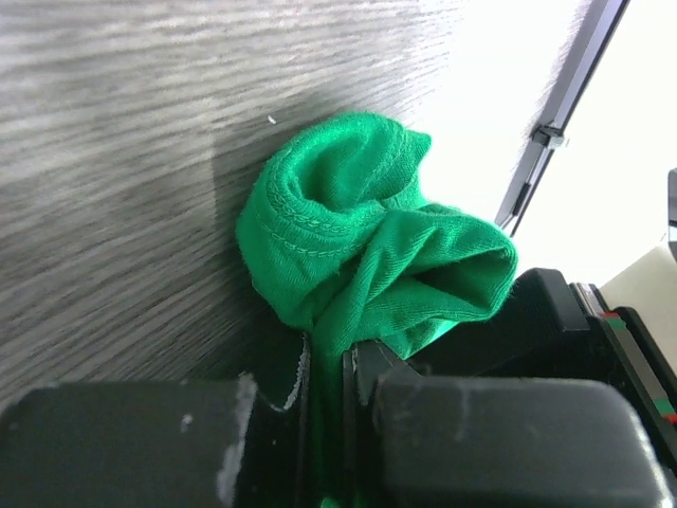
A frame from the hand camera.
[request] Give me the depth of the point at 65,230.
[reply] ~63 mm.
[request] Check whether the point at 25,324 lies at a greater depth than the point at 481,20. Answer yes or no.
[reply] No.
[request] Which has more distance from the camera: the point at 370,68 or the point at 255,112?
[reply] The point at 370,68.
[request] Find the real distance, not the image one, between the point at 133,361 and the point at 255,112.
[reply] ~58 mm.
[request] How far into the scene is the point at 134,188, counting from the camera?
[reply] ~70 mm.
